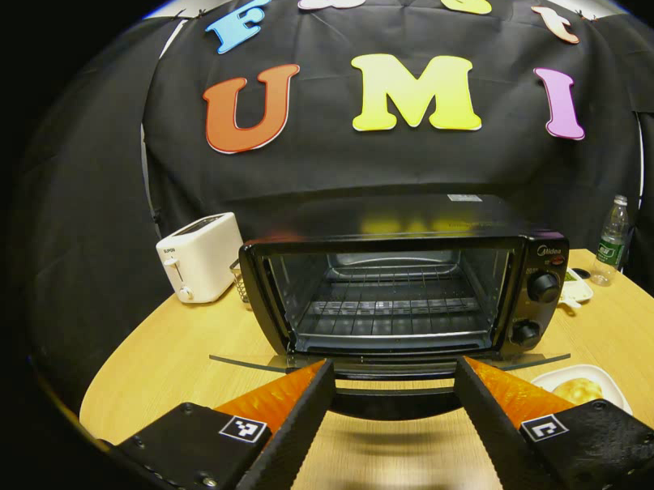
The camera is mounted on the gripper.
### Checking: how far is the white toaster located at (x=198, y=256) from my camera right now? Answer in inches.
17.9 inches

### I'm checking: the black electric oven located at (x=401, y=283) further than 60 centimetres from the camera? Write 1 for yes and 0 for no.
0

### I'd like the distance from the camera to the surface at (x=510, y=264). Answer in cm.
19.3 centimetres

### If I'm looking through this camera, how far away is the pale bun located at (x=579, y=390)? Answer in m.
0.118 metres

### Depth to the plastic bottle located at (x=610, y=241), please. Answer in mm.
252 millimetres

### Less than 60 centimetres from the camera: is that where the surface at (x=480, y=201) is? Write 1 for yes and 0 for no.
1

